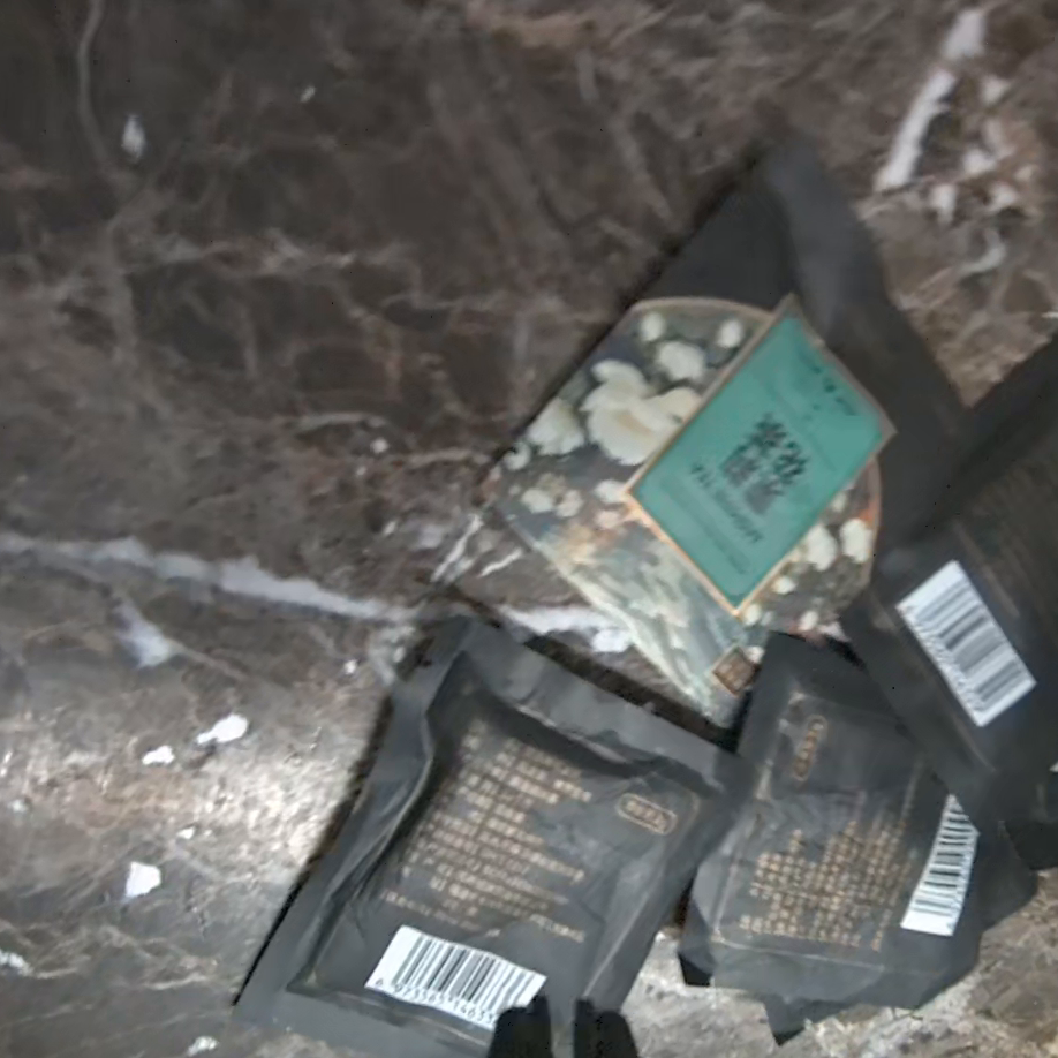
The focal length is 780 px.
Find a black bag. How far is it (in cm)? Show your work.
Pixel: (539, 816)
Opposite edges: (401, 1056), (598, 689)
Span in the image = √((598 − 401)² + (1056 − 689)²) = 417 px
Real span ≈ 8.6 cm
Distance from the camera = focal length × real span / span in the image = 780 × 8.6 / 417 = 16.1 cm
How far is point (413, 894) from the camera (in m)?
0.156
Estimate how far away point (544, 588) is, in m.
0.155
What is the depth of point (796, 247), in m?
0.150
